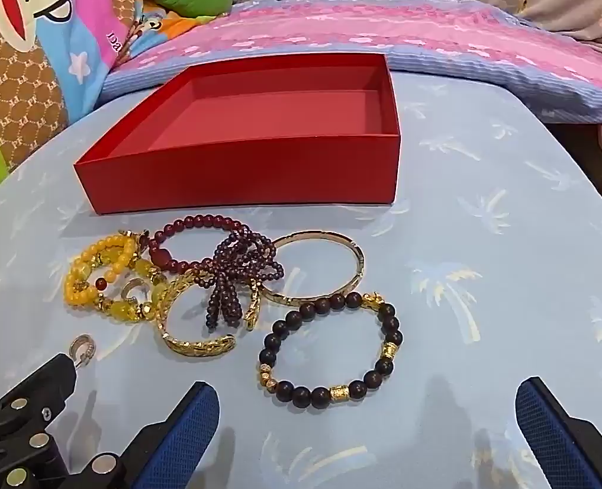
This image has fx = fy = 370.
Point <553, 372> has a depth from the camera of 13.3cm.
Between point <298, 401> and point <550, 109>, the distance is 56.4cm.
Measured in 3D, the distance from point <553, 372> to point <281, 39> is 60.4cm.
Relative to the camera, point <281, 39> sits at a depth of 55.2cm.
